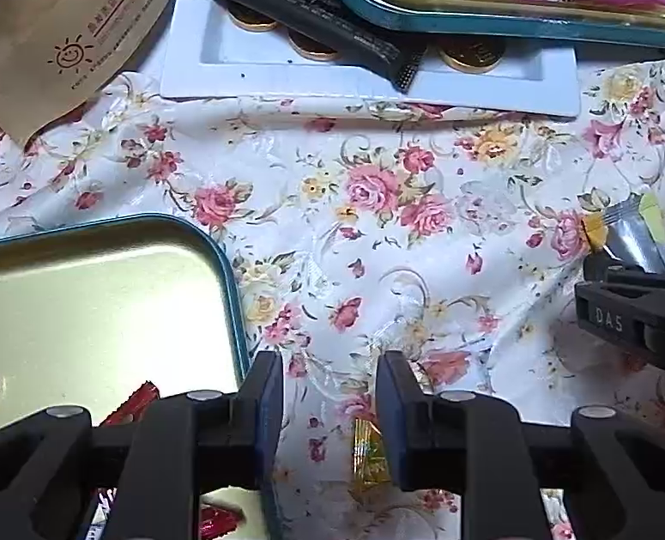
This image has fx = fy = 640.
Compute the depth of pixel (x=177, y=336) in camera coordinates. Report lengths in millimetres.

309 millimetres

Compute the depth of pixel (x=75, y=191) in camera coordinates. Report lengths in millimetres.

304 millimetres

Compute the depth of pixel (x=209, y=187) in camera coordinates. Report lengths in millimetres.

328 millimetres

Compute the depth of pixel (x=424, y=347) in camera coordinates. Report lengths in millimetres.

308 millimetres

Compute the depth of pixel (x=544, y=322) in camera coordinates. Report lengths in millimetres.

314 millimetres

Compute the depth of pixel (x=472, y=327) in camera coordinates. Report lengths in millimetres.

313 millimetres

